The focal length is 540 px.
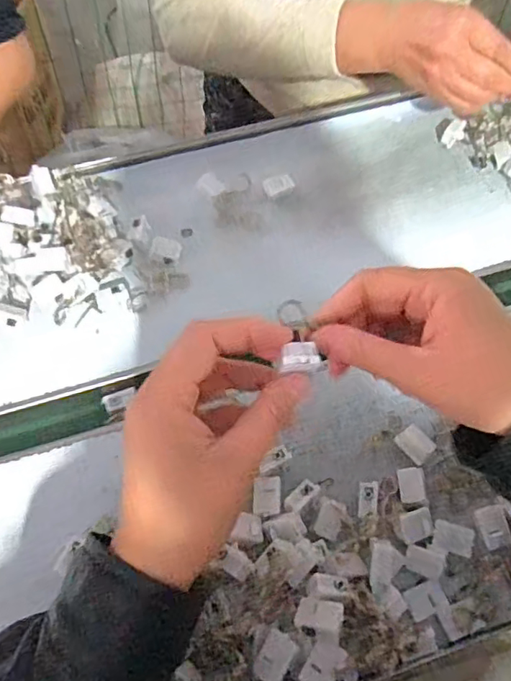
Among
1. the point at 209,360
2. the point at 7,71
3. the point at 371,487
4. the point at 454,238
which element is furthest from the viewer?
the point at 454,238

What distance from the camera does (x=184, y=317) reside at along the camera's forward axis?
0.48 metres

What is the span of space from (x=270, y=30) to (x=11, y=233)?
12.52 inches

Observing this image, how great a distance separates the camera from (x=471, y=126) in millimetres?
547

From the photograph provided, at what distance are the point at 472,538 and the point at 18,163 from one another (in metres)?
1.37

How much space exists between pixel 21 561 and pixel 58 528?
0.03 m

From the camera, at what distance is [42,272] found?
47.3 centimetres

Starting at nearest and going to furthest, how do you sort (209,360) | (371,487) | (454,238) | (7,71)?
(209,360)
(371,487)
(7,71)
(454,238)

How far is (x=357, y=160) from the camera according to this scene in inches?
21.63

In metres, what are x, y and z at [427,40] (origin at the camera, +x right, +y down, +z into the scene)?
(0.147, -0.257, 0.461)

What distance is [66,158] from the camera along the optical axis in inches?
54.11

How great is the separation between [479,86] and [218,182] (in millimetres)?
244

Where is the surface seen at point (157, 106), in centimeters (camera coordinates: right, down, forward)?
(-27.2, -65.3, 150.3)

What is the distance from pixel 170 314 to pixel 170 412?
23.8cm

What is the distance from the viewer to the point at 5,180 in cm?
48.1

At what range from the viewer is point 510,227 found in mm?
517

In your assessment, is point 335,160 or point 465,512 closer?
point 465,512

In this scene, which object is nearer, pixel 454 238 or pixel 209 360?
pixel 209 360

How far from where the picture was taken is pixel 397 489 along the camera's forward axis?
39.8cm

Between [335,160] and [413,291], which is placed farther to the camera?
[335,160]

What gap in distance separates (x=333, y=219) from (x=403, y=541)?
0.29 meters

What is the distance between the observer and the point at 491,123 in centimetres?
53.5

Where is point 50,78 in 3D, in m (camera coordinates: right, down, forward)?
(-0.531, -0.676, 1.394)
